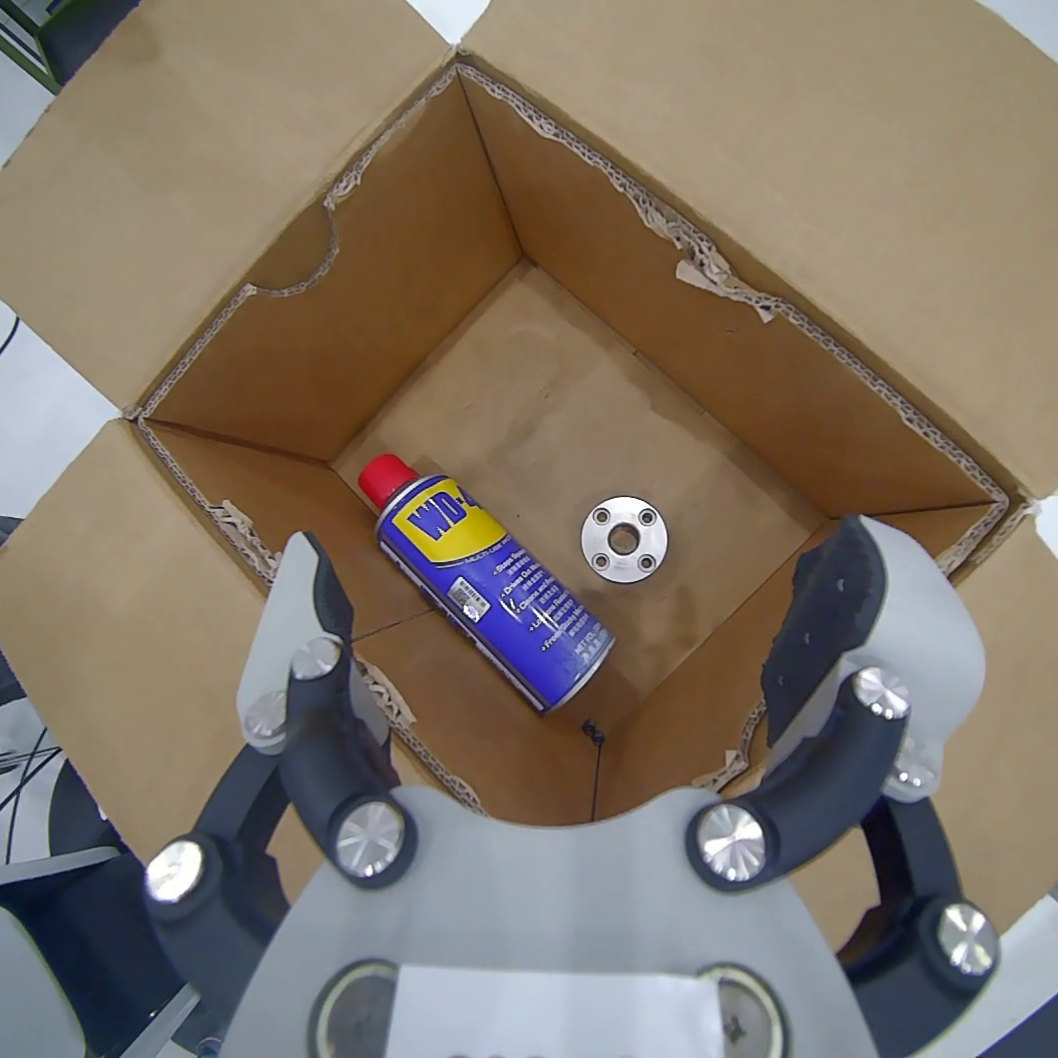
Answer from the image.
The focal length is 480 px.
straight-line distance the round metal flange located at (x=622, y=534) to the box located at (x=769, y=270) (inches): 7.4
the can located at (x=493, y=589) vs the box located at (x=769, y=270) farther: can
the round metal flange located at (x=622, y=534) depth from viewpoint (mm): 324
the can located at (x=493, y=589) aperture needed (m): 0.060
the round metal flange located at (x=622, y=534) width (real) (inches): 2.2
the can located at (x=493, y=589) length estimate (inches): 7.7
